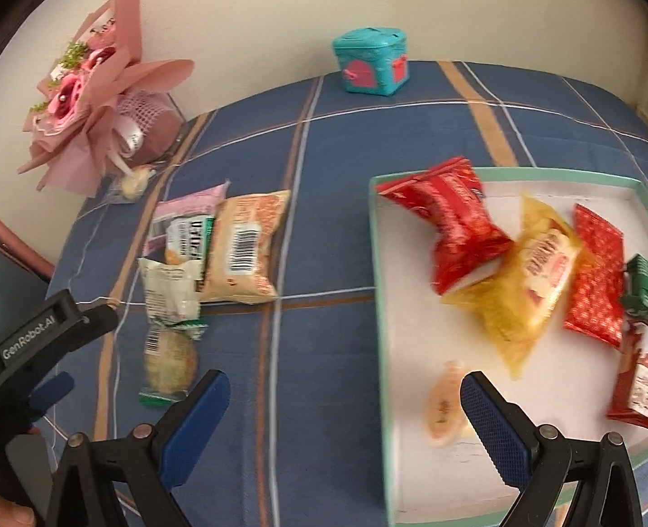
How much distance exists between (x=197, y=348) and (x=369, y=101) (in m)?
0.33

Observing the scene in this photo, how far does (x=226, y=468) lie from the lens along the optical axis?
0.15 metres

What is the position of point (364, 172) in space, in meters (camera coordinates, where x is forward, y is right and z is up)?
(0.242, 0.035, 0.083)

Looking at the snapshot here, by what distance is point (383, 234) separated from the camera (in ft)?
0.66

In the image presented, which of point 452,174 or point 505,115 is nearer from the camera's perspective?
point 452,174

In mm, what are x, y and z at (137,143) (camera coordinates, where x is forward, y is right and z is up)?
(287, -252, 167)

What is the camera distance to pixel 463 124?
0.802 ft

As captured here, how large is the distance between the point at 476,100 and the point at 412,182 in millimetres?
216

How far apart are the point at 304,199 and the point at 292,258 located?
0.06 metres

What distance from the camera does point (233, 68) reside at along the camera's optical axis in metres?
0.38

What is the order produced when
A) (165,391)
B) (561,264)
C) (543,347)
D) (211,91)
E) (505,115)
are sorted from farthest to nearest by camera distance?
(211,91) → (505,115) → (165,391) → (543,347) → (561,264)

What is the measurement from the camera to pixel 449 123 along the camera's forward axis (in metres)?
0.25

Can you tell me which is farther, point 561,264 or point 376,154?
point 376,154

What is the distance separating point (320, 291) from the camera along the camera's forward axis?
0.652 ft

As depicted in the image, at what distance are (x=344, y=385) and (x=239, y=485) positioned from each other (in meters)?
0.11

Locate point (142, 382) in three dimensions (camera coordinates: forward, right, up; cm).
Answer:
(20.5, -17.6, -10.7)

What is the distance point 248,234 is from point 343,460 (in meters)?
0.17

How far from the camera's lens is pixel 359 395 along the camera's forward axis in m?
0.16

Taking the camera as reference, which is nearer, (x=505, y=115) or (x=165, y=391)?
(x=165, y=391)

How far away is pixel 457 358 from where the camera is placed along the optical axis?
0.15m

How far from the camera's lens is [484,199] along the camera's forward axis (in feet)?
0.64

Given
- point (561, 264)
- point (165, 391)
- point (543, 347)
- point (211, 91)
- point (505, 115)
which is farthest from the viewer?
point (211, 91)

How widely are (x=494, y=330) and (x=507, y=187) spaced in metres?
0.13
